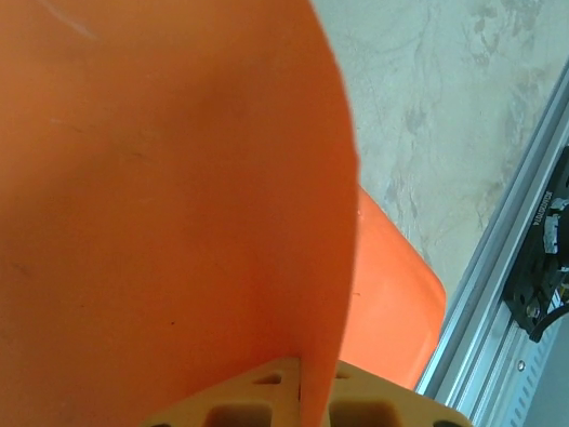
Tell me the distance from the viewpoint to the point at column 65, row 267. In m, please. 0.143 metres from the camera.
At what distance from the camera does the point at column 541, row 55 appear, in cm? I'd estimate 39.9 centimetres.
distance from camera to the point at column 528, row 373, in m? Roughly 0.389 metres.
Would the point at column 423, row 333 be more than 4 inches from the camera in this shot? Yes.
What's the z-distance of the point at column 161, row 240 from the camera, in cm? Depth: 14.9 centimetres.
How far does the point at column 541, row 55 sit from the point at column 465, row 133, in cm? ~16.3 centimetres
